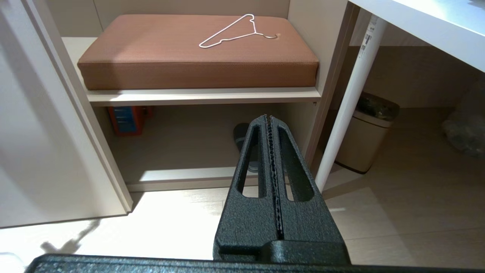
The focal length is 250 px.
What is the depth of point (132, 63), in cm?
67.5
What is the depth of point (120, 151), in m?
1.025
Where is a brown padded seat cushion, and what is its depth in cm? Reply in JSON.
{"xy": [145, 55], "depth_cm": 68.8}
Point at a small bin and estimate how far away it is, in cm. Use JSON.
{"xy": [376, 111], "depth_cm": 91.4}
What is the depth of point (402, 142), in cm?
122.4
